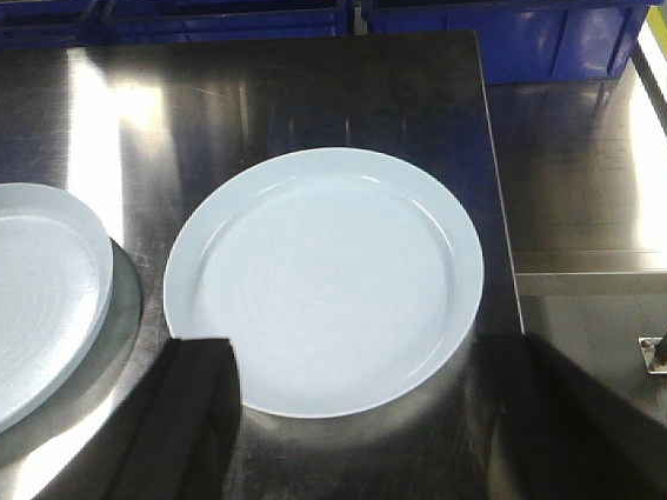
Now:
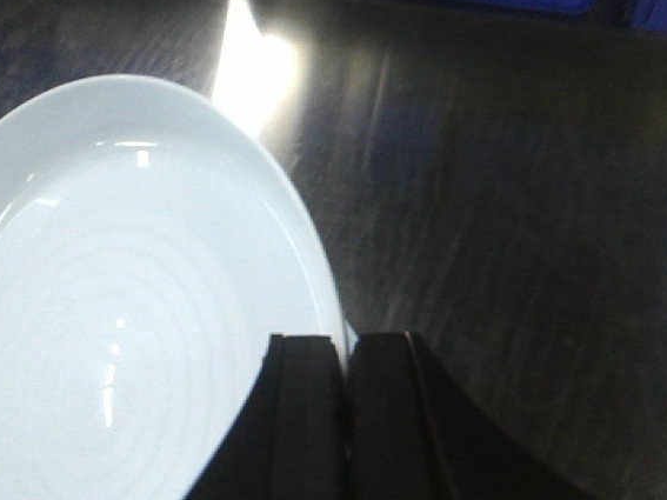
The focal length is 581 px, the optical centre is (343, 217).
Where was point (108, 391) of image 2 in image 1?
out of view
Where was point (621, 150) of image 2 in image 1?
[268, 95]
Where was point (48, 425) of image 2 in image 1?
out of view
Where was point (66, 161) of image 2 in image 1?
out of view
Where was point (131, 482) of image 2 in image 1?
out of view
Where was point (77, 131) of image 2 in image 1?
out of view
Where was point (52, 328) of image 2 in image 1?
out of view
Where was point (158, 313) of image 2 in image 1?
out of view
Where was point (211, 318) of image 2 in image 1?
out of view
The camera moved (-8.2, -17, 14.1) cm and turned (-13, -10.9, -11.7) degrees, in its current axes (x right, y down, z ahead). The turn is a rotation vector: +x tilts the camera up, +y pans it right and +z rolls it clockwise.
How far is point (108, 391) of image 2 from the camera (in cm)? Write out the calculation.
Same point in image 1: out of view, so can't triangulate
Depth ≈ 15.9 cm
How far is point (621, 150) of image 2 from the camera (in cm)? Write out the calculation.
Same point in image 1: (268, 95)
Lens distortion: small
Corrected for the turn = (268, 95) rotated by (13, 10.9, 11.7) degrees = (420, -54)
Disparity in y = -54 - 150 = -204 px
Pixels from centre = -54 - 217 = -271 px
Depth = (focal length · move down - pixels from centre · move ahead) / disparity = (581 · (-17) - (-271) · 14.1) / (-204) = (-9877 - (-3821.1)) / (-204) = -6055.9 / (-204) = 29.7 cm
